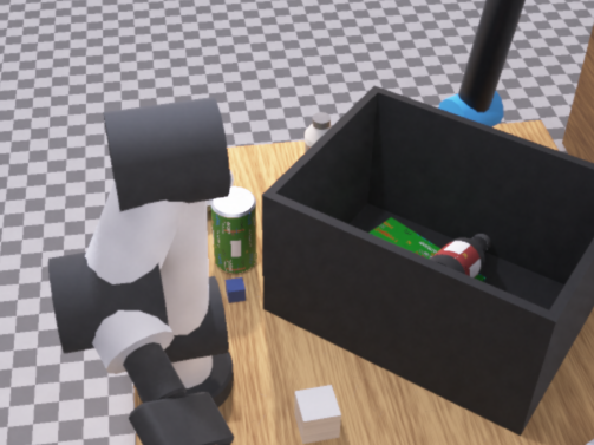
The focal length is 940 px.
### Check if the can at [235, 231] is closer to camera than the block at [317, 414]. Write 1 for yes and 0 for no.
0

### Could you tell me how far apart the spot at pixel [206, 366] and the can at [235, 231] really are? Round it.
0.2 m.

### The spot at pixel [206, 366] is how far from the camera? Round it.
1.2 m.

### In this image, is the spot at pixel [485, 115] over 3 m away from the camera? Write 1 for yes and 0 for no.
0

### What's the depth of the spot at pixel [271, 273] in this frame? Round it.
1.3 m.

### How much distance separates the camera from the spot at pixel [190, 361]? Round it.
1.2 m.

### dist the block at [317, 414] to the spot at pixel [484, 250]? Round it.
0.4 m.

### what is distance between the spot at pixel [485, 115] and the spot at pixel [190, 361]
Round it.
0.6 m.

